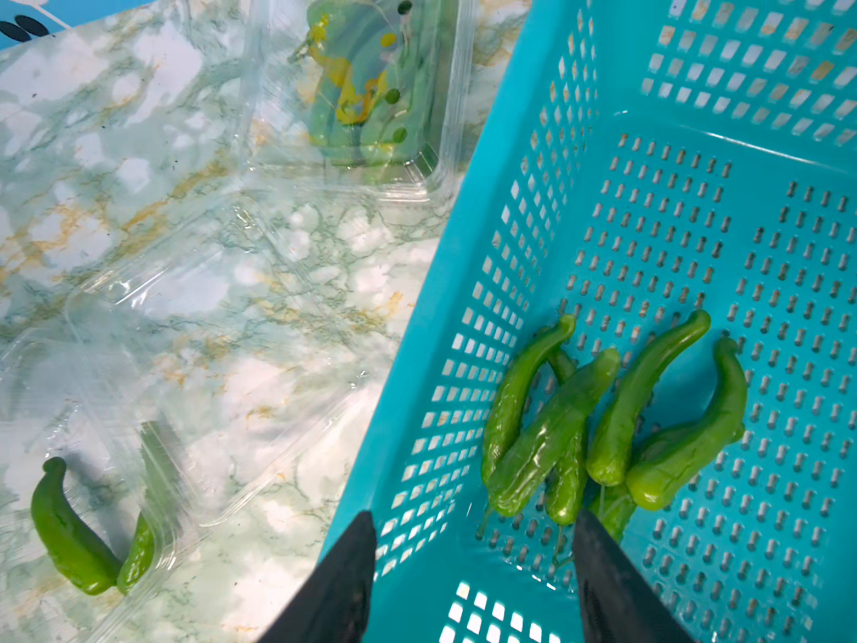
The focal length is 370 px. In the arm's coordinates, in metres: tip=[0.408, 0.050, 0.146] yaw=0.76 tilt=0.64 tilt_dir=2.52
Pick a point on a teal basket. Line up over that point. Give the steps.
Teal basket: pixel (771, 172)
Spot straight below the gripper: (492, 453)
Offset right in the image ≈ 0.162 m
Offset up in the image ≈ 0.152 m
Image right, in the arm's axes = (cos(yaw), sin(yaw)) = (cos(0.76), sin(0.76)) = (0.725, 0.689)
Image up, in the arm's axes = (-sin(yaw), cos(yaw)) = (-0.689, 0.725)
Move = offset right × image right + offset up × image up = 0.162 × (0.725, 0.689) + 0.152 × (-0.689, 0.725) = (0.013, 0.222) m
Target = tip + move = (0.408, 0.050) + (0.013, 0.222) = (0.421, 0.272) m
Length of the move = √(0.013² + 0.222²) = 0.222 m
Lined up already (within 0.02 m)? 0.222 ≥ 0.02, so no
